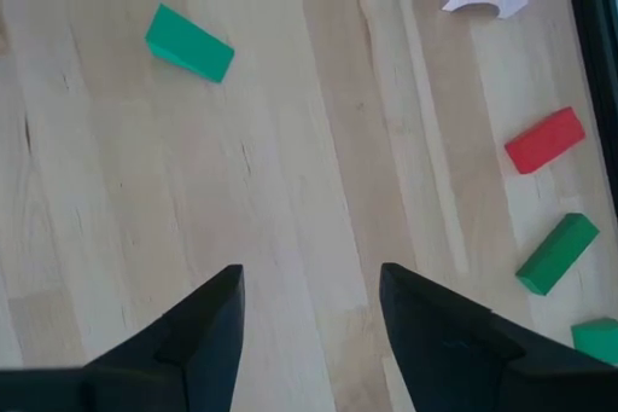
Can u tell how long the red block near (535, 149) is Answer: 0.065 m
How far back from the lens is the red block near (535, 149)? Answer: 0.331 m
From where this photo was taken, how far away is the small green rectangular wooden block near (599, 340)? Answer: 0.339 m
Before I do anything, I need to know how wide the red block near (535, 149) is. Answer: 0.031 m
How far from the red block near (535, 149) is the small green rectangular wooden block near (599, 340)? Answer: 0.177 m
